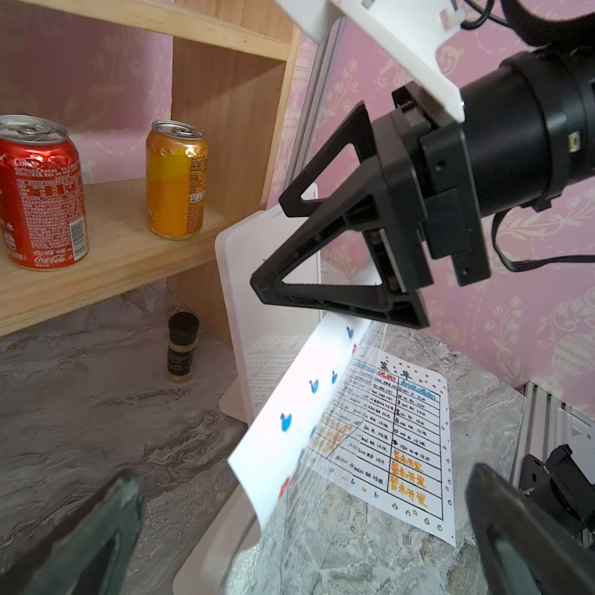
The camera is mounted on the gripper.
- Seen from the wrist camera, if the arm fetches the red cola can located at column 26, row 149 and brings it back to the gripper's starting point, is the trip out a move to the left?
- yes
- Scanning the photo from the right edge inward, does the orange can located at column 178, row 153 show up later than the red cola can located at column 26, row 149?
- no
- Which way must the camera pan, left or right, for the orange can located at column 178, row 153 to leave the frame without ever passing the middle?
- right
